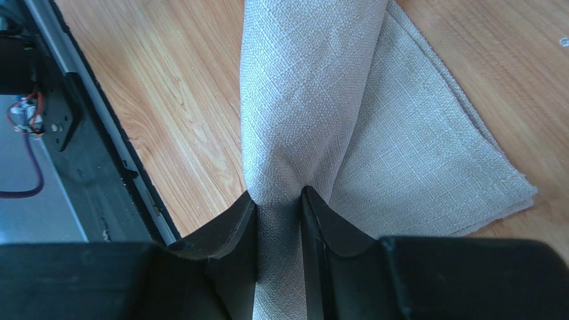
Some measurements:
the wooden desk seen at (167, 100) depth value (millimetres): 222
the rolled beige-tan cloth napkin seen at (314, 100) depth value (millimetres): 114
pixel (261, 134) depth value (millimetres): 114
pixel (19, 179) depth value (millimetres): 448
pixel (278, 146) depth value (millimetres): 115
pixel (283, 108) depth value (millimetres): 112
